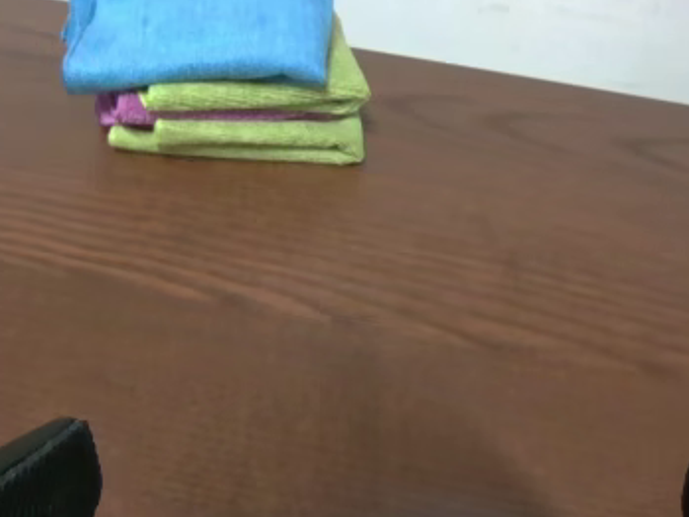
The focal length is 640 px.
The lateral and vertical move bringing the gripper in line with the blue cloth near column 218, row 20 is 4 inches to the left and 1 inch up.
To be level with the blue cloth near column 218, row 20, the gripper must still advance 14 inches.
To be level with the yellow-green cloth near column 279, row 141, the gripper must still advance 13 inches.
The yellow-green cloth near column 279, row 141 is positioned to the gripper's left.
